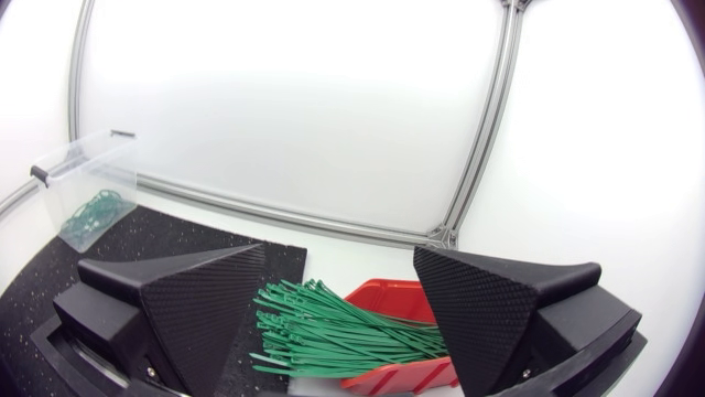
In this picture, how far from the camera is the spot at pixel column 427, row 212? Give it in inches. Roughly 25.8 in.
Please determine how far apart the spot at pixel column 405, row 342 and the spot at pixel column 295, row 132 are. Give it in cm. Roughly 48.5 cm.
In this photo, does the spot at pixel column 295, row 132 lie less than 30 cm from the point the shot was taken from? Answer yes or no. No.
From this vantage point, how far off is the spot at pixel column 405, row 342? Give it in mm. Roughly 313 mm.
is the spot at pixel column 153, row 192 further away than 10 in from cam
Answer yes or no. Yes.
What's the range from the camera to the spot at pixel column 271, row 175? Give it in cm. Roughly 61.2 cm.
